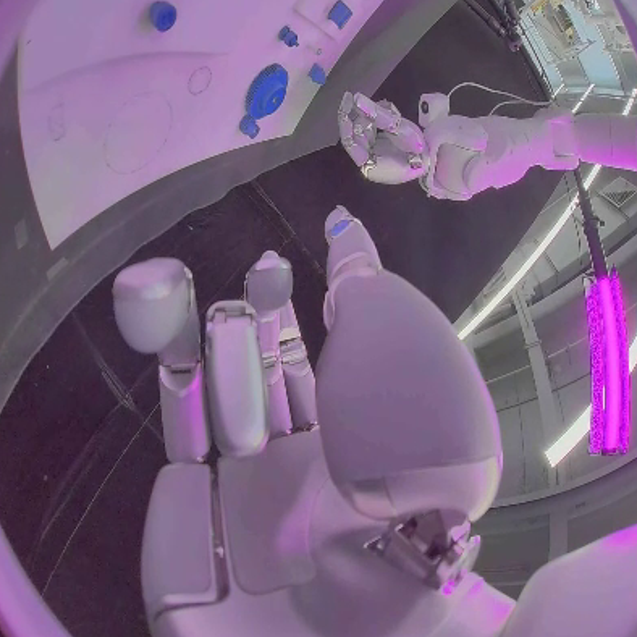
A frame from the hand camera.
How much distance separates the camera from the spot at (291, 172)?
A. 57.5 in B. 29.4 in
B. 29.4 in

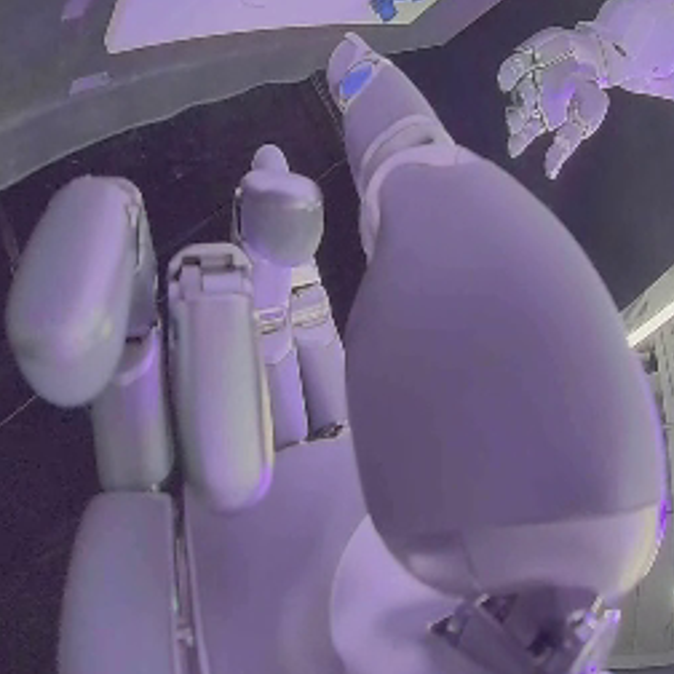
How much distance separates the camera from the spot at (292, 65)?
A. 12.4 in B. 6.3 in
A. 12.4 in

